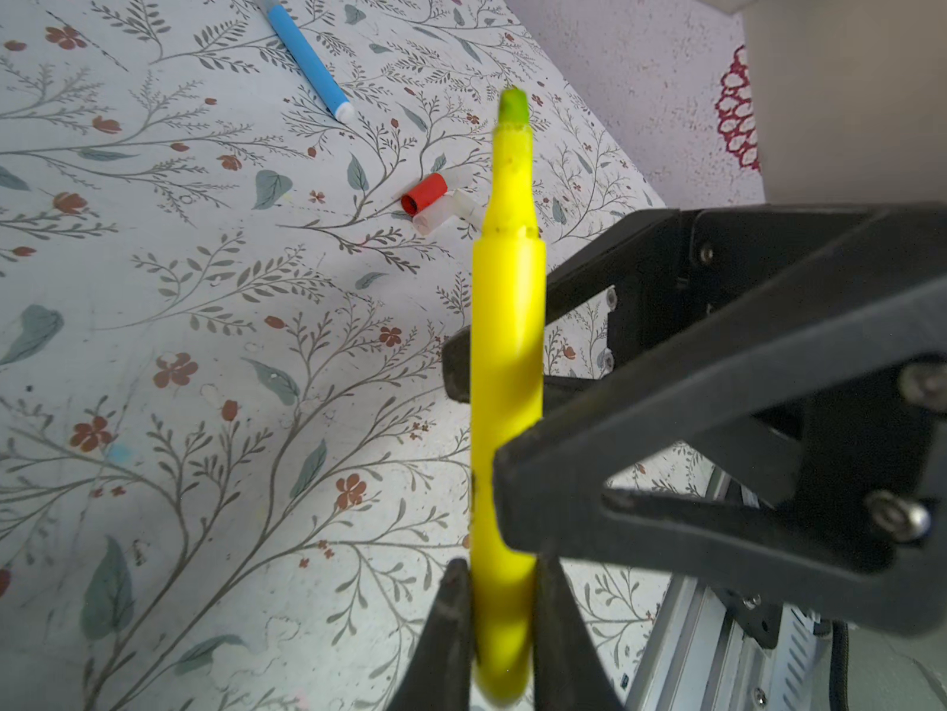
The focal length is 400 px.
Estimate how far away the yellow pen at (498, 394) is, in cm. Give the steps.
Real size ≈ 1.4 cm
Edges: (470, 394), (541, 396)
Apparent size = √((541 - 470)² + (396 - 394)²) = 71 px
Depth = focal length · real size / apparent size = 400 · 1.4 / 71 = 7.9 cm
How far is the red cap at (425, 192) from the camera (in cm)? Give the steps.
Real size ≈ 3.9 cm
Edges: (404, 209), (444, 179)
Apparent size = √((444 - 404)² + (209 - 179)²) = 50 px
Depth = focal length · real size / apparent size = 400 · 3.9 / 50 = 31.2 cm
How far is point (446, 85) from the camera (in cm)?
39.4
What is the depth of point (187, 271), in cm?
20.6
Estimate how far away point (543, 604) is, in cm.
7.5
